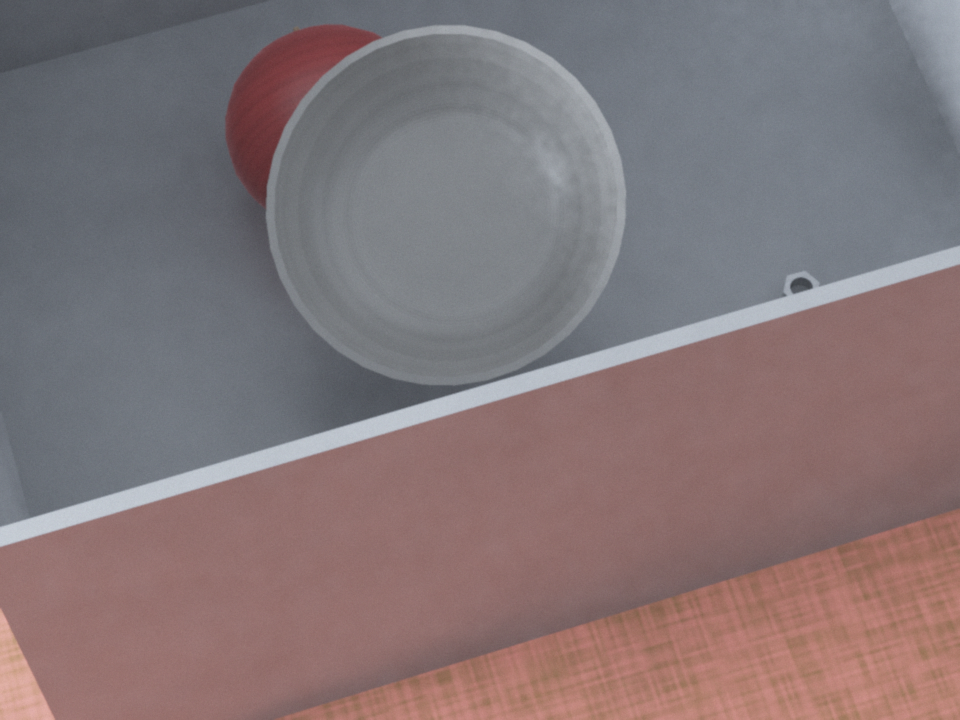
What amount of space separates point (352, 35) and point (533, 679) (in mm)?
249

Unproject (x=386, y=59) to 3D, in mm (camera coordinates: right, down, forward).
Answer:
(-34, -109, 946)

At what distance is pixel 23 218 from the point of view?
3.370 ft

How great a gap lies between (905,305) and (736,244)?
9.34 inches

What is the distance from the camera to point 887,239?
3.354ft

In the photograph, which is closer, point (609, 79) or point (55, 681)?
point (55, 681)

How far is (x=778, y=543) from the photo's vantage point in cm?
94.6

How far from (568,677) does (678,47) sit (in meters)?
0.27

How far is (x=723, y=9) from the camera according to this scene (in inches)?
42.06

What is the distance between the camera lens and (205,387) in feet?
3.27

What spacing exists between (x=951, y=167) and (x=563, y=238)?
181mm

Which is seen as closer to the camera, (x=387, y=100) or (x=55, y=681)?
(x=55, y=681)

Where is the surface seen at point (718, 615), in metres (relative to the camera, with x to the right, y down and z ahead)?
(0.088, 0.094, 0.959)

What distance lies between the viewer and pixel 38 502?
975mm

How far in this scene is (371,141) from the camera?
3.157 feet

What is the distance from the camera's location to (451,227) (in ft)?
3.15

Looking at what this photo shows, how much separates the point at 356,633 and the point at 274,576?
7.7 cm

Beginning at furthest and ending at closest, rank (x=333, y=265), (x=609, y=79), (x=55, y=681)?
(x=609, y=79)
(x=333, y=265)
(x=55, y=681)

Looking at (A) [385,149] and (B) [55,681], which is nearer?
(B) [55,681]

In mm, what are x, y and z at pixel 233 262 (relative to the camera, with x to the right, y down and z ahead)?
(-96, -38, 1019)

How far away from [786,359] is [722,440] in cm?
5.2

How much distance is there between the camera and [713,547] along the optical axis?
3.043ft

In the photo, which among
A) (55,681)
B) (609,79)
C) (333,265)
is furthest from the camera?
(609,79)
